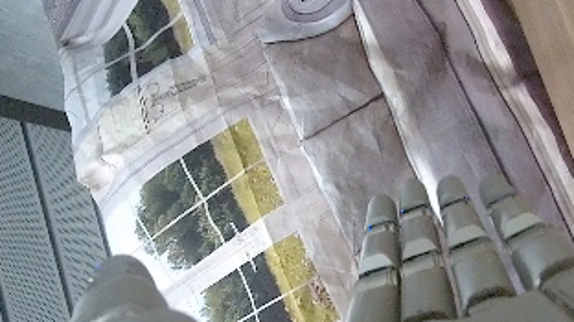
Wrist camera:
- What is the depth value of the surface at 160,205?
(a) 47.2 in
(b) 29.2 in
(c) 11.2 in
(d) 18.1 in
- (b)
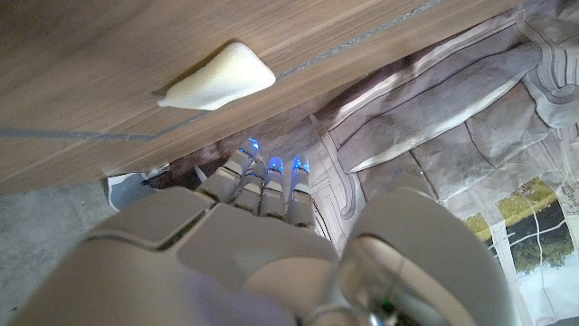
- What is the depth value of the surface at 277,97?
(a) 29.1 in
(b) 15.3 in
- (b)
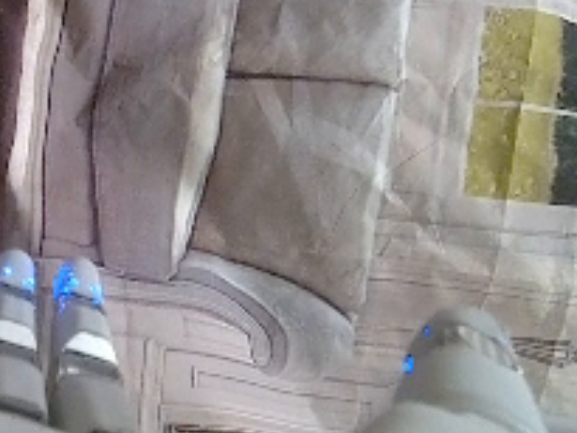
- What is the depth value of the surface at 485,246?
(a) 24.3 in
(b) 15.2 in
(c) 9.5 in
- (a)
